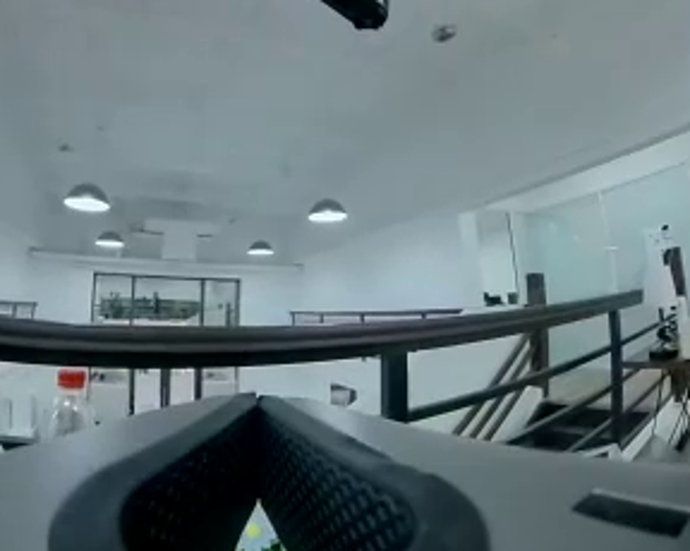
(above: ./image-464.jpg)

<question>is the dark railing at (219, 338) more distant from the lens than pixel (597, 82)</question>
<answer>no</answer>
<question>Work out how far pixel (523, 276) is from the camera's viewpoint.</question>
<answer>about 580 centimetres</answer>
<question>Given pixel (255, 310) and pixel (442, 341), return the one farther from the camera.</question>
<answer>pixel (255, 310)</answer>
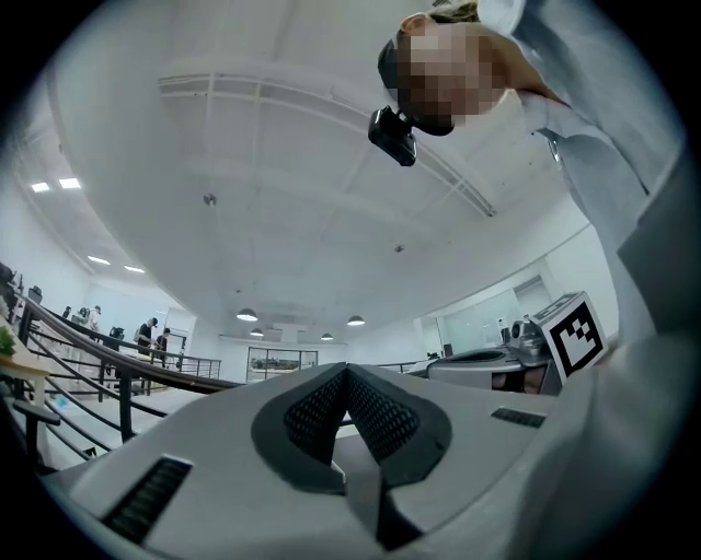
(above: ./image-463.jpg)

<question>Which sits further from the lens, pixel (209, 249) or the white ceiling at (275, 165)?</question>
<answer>pixel (209, 249)</answer>
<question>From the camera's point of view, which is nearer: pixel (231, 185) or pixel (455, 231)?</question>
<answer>pixel (231, 185)</answer>
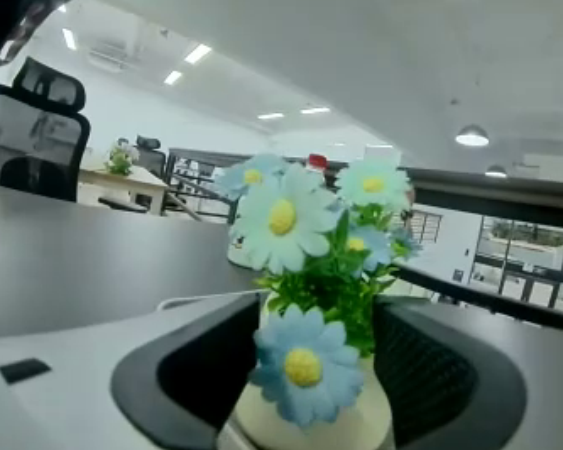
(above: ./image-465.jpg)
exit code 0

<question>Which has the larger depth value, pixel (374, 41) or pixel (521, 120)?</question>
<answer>pixel (521, 120)</answer>
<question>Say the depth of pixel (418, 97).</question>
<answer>about 414 centimetres</answer>
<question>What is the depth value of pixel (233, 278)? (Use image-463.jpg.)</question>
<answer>about 453 centimetres</answer>
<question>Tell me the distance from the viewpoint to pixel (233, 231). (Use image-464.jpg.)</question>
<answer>about 707 centimetres</answer>
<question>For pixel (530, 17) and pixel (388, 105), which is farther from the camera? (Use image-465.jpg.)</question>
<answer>pixel (388, 105)</answer>
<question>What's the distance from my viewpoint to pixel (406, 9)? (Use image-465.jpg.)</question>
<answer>about 237 centimetres</answer>
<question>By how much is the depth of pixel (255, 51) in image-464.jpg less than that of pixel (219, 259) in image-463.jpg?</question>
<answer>57 centimetres</answer>
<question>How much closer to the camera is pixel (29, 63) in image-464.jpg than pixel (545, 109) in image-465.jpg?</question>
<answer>49 centimetres</answer>
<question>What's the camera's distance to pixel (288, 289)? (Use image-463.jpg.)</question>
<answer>about 537 centimetres</answer>
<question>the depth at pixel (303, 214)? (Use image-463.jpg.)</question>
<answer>about 296 centimetres</answer>
